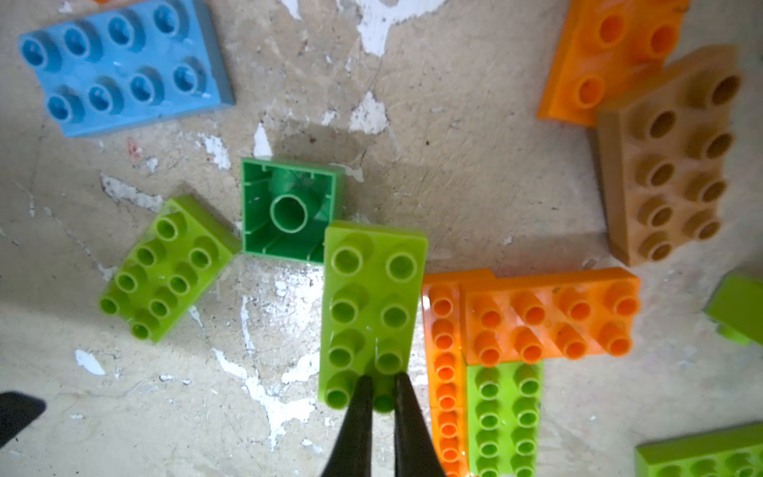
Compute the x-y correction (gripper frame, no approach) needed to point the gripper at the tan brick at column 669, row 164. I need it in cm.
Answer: Right: 9.0 cm / up: 6.9 cm.
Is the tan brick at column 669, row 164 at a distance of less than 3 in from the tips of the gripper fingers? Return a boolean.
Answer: False
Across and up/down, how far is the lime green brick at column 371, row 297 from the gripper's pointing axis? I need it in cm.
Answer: Left: 0.3 cm / up: 3.4 cm.
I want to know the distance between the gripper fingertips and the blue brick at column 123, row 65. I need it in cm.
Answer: About 13.8 cm.
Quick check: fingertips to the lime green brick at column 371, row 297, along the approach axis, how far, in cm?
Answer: About 0.6 cm.
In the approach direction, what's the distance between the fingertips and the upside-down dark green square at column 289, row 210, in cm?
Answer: About 2.9 cm.
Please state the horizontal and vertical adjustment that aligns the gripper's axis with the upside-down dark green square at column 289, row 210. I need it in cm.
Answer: Left: 3.4 cm / up: 5.2 cm.
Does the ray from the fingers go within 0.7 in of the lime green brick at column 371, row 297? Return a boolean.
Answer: False
